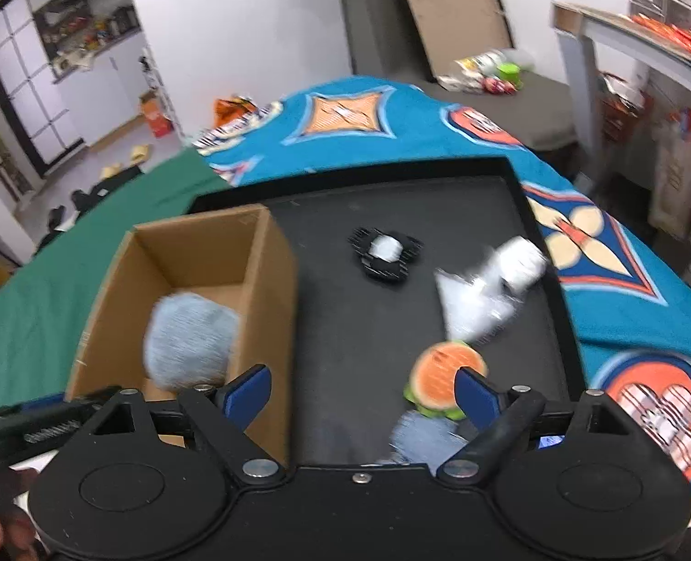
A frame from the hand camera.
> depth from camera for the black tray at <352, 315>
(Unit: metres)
0.306 metres
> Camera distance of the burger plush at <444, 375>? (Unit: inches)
9.0 inches
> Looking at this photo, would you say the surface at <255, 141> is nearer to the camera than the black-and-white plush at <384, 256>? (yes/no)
no
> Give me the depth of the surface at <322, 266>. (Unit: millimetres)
346 millimetres
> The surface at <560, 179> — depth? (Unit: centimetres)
36.5 centimetres
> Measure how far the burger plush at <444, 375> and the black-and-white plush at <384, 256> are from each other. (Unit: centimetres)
12.9 centimetres
